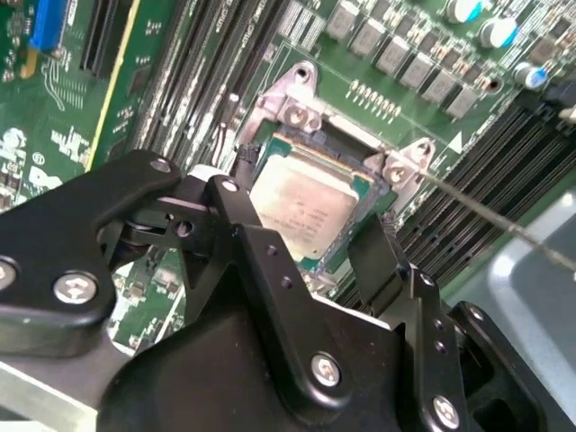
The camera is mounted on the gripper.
[request] 9 cm — is the cpu at (306, 210) closer than that to the camera?
[reply] No
[request] Tell me if the thin locking lever at (495, 220) is nearer to the camera than 30 cm.
[reply] Yes
[request] Quick one: depth of pixel (202, 104)? Report lengths in cm.
[reply] 13.7 cm, roughly.
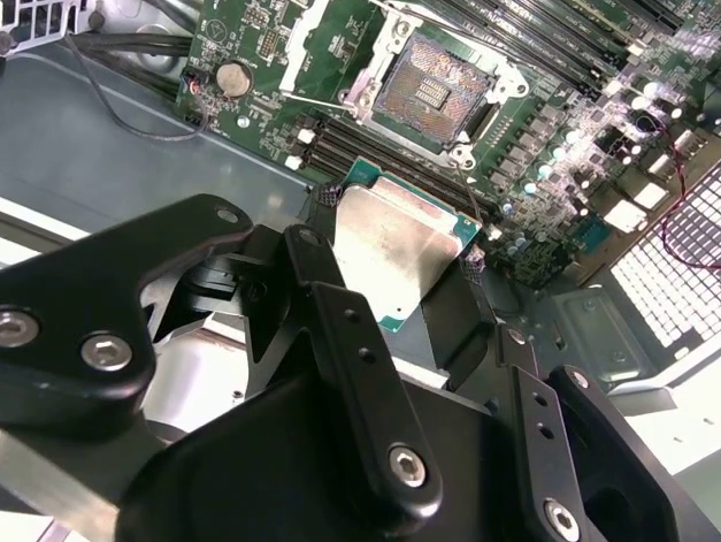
[request] 20 cm — is pixel (660, 123) closer than that to the camera?
[reply] No
[request] Tell me if the cpu cover at (326, 45) is nearer to the camera than 53 cm.
[reply] Yes
[request] Quick one: depth of pixel (37, 150)? Report lengths in cm.
[reply] 20.7 cm, roughly.
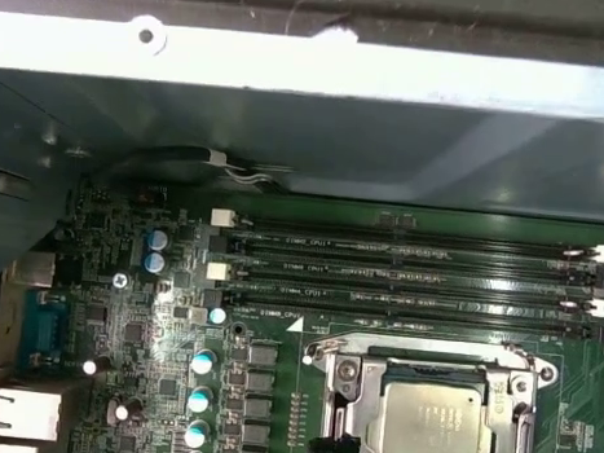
[request] 13 cm — is the cover at (521, 426) closer than that to the camera?
[reply] No
[request] Tell me if the thin lever rod at (327, 414) is nearer to the camera than 37 cm.
[reply] Yes
[request] Quick one: depth of pixel (208, 422)? Report lengths in cm.
[reply] 20.4 cm, roughly.
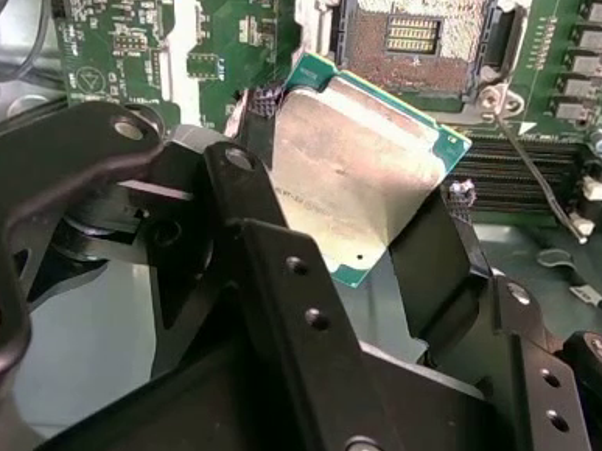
[request] 20 cm — is pixel (395, 181) closer than that to the camera?
[reply] Yes
[request] Tell me if the cpu cover at (179, 47) is nearer to the camera than 60 cm.
[reply] Yes
[request] Quick one: depth of pixel (204, 402)? Report lengths in cm.
[reply] 7.3 cm, roughly.
